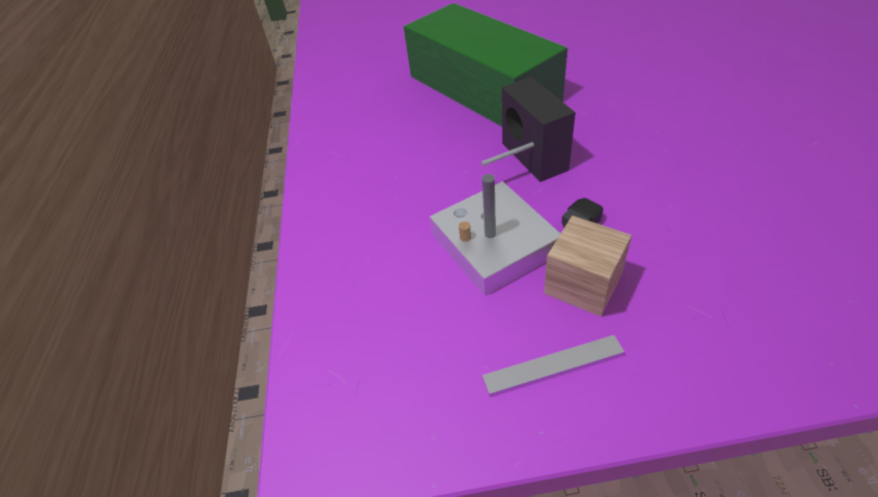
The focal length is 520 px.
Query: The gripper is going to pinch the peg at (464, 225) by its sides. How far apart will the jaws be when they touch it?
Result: 0.9 cm
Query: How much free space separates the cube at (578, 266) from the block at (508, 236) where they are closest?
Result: 0.4 cm
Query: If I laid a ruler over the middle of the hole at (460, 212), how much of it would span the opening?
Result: 1.2 cm
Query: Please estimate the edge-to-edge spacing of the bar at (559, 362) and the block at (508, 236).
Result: 6.6 cm
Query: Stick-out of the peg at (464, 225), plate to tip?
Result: 1.4 cm
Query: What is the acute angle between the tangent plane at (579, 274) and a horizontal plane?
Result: 90°
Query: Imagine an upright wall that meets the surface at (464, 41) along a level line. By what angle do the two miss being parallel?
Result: 90°
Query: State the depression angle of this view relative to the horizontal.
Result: 47°
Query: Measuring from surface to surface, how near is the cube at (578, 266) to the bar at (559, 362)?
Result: 1.9 cm
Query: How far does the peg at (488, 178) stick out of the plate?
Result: 5.9 cm
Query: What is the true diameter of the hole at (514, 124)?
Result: 3.2 cm
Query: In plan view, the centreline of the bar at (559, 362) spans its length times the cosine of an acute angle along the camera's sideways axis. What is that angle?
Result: 16°
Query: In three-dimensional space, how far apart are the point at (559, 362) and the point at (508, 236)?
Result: 10.9 cm
